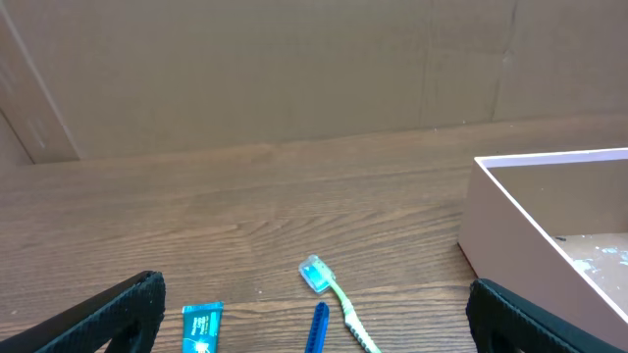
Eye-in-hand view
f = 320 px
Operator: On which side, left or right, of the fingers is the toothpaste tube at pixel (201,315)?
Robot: Left.
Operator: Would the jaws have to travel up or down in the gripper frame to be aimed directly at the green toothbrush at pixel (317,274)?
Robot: Down.
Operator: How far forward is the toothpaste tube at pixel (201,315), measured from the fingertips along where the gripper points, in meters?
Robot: 0.125 m.
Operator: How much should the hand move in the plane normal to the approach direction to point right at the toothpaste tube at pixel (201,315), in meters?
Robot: 0.099 m to the left, 0.159 m down.
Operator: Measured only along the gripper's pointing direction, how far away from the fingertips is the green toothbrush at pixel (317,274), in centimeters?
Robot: 16.2 cm.
